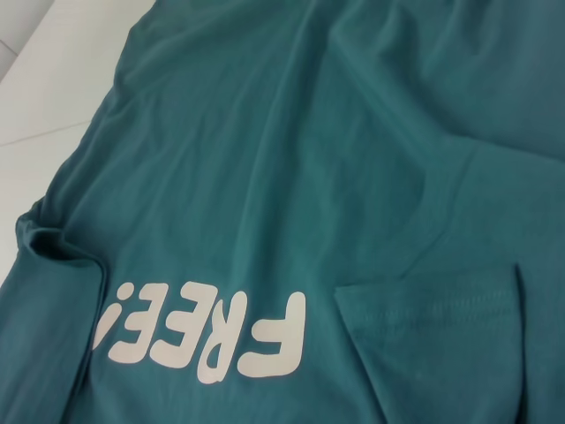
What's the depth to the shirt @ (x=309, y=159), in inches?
About 13.6 in
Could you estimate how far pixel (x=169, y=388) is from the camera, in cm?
About 30.9 cm
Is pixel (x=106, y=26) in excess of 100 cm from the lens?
No
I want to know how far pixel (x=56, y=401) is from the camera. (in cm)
About 34.4 cm
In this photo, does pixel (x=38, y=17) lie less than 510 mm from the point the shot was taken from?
No
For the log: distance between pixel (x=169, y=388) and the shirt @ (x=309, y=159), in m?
About 0.163 m
